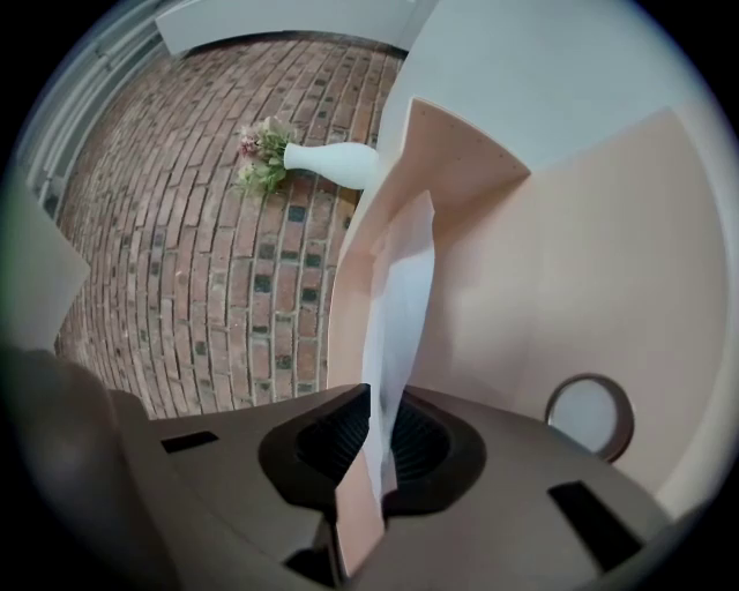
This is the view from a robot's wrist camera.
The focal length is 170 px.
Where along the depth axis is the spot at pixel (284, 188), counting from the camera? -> About 393 millimetres.
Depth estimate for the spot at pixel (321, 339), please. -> The depth is 448 millimetres.
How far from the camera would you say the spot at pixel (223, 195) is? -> Somewhere near 346 millimetres.
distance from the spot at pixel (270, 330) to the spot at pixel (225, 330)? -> I'd say 128 millimetres.
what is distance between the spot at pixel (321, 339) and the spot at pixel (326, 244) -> Roughly 254 millimetres.
